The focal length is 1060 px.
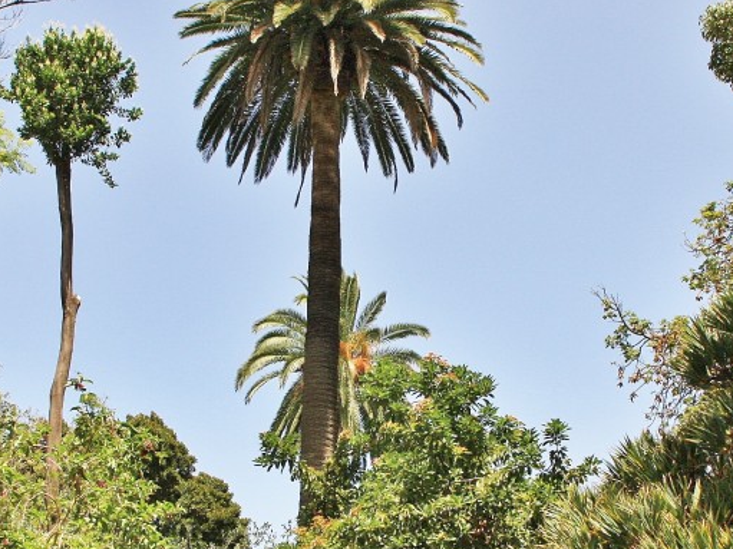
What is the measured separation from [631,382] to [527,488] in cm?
660

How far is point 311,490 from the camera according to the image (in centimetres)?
1533

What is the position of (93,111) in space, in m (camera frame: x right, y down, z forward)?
(-4.38, -2.61, 17.35)

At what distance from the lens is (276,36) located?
18682 millimetres

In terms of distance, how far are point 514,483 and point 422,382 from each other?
1.98m

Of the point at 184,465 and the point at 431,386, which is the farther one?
the point at 184,465

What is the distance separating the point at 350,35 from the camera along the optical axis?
18883 millimetres

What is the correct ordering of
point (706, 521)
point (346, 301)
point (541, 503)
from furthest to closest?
point (346, 301) → point (541, 503) → point (706, 521)

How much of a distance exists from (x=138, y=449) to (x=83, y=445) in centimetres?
53

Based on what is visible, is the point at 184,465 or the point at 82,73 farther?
the point at 184,465

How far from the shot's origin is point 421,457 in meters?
13.4

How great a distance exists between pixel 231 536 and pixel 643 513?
692 cm

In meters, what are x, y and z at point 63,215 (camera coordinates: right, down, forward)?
(-4.99, -0.96, 17.69)

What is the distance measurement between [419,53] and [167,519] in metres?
11.2

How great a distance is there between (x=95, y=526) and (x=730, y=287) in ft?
25.0

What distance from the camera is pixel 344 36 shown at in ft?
61.7

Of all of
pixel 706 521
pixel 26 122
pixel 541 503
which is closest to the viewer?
pixel 706 521

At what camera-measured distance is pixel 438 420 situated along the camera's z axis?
44.2ft

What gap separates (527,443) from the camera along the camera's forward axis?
13774 mm

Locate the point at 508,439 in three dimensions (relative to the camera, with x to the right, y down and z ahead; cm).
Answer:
(188, 218, 1385)

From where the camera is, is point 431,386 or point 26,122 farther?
point 26,122

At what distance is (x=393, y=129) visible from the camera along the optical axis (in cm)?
2094

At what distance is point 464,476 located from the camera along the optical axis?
13.4 metres
